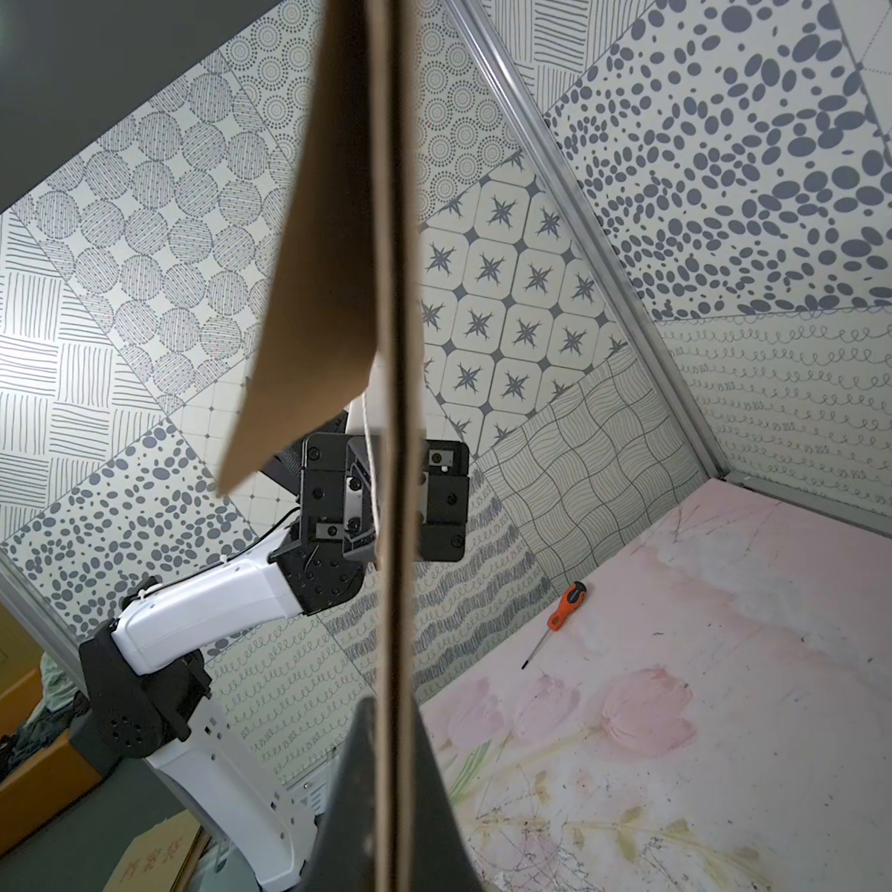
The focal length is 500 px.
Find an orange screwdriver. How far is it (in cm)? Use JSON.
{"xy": [576, 592], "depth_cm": 78.9}
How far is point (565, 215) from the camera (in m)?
0.775
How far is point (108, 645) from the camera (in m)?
0.431
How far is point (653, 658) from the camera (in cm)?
63.3
